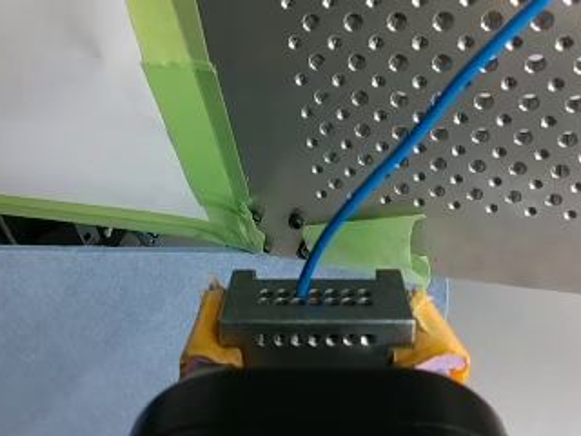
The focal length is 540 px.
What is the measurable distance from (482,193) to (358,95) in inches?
3.59

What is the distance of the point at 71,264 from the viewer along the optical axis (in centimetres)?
44.0

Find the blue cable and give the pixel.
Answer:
(398,158)

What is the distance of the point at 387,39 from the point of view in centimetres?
25.7

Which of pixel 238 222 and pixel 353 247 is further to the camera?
pixel 238 222

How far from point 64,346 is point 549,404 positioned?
0.624 m

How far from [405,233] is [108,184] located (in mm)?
221

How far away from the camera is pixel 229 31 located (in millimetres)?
280

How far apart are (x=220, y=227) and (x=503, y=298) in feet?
1.322

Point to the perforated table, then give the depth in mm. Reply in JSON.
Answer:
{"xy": [572, 209], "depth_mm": 294}

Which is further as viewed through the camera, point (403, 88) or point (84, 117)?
point (84, 117)

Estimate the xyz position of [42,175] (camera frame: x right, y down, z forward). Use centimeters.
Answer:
(-18.9, -3.2, 42.5)

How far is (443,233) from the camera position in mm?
338

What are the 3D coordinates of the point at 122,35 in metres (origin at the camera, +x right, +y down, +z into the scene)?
(-0.090, -0.098, 0.301)

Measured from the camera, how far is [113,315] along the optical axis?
0.467m

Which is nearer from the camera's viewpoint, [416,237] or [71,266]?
[416,237]

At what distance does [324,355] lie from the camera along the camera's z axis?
117mm

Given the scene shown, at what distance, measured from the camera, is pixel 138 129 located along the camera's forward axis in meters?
0.353

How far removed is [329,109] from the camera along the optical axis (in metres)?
0.295

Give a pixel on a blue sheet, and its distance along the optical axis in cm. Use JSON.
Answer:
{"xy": [46, 335], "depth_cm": 49.3}
